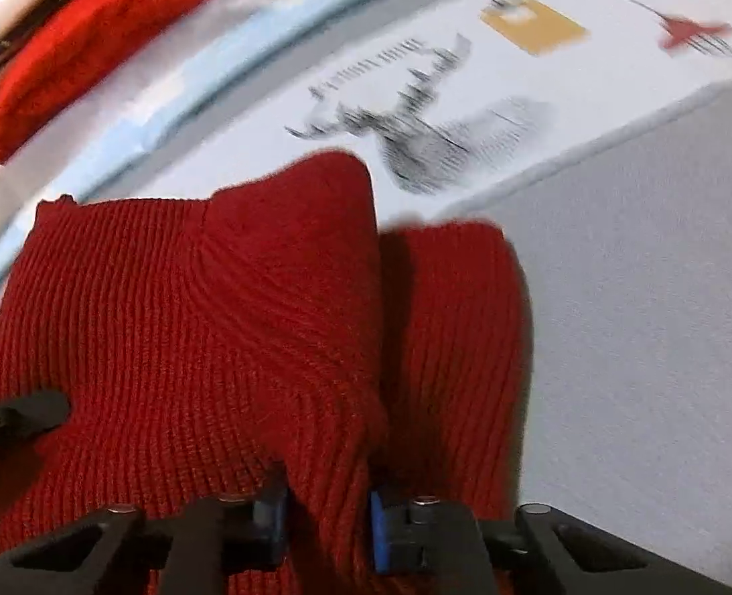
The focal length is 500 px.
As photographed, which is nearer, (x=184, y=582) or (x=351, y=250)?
(x=184, y=582)

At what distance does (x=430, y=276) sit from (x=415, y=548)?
145mm

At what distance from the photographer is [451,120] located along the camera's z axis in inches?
13.83

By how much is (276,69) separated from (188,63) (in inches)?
9.73

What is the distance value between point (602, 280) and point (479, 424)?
0.340 ft

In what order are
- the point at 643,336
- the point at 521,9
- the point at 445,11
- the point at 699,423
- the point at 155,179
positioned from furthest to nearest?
the point at 155,179, the point at 445,11, the point at 521,9, the point at 643,336, the point at 699,423

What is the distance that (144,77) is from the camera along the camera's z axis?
732 millimetres

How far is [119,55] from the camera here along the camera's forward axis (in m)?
0.69

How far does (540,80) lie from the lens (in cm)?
33.5

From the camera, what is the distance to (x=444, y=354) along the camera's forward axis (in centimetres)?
19.3

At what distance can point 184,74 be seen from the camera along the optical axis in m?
0.72

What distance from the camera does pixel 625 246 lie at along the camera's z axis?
0.753ft

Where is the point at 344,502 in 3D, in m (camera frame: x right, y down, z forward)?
(-0.005, 0.054, 0.125)

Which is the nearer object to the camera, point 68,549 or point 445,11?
point 68,549

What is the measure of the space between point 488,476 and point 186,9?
80.0cm

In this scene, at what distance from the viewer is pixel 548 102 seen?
316mm

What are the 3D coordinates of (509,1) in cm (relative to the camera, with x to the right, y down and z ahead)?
(14.7, -30.0, 42.6)

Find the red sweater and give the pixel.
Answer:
(201, 325)
